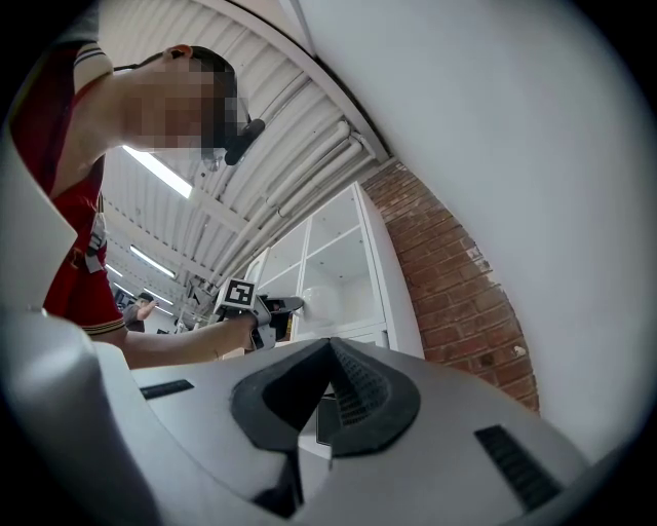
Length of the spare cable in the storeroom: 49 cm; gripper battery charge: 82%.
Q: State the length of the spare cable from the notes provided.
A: The spare cable is 49 cm long.
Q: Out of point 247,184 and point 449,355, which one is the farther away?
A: Farther: point 247,184
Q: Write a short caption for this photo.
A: Person using a gripper near white shelves
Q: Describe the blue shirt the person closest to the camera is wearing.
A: The shirt is red rather than blue, with striped trim on the sleeve.
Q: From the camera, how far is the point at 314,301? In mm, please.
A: I'd say 382mm.
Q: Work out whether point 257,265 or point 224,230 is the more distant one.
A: Point 224,230 lies farther out.
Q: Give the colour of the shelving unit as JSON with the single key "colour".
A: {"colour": "white"}
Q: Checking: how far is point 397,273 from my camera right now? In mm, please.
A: About 484mm from the camera.
